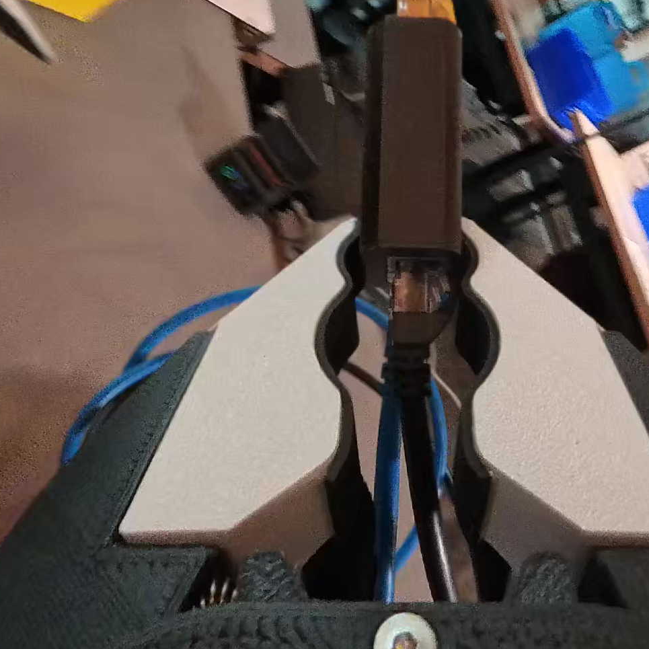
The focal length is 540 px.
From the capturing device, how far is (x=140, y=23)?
0.610 m

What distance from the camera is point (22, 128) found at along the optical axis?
487 millimetres

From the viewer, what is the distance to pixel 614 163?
181.3 centimetres

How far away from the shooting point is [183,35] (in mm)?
654

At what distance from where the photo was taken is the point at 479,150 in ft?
10.751

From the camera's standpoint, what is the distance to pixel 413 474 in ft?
0.388

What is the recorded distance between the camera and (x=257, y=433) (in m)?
0.081

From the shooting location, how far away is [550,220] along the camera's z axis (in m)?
3.884
